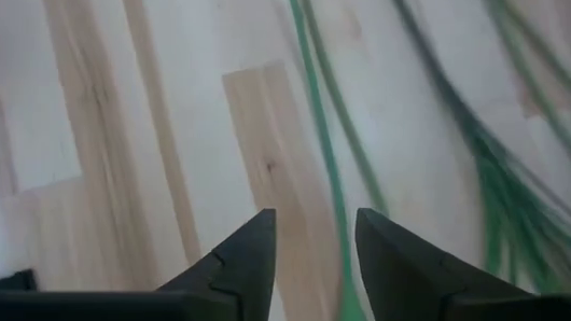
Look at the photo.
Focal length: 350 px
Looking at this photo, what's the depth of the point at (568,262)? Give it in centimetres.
20.5 cm
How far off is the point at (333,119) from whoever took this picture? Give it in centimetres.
20.6 cm
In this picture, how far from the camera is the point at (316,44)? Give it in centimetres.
21.0 cm
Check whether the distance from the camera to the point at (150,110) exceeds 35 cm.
nope
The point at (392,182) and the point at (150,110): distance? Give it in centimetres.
14.6 cm
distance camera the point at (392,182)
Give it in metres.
0.206 m
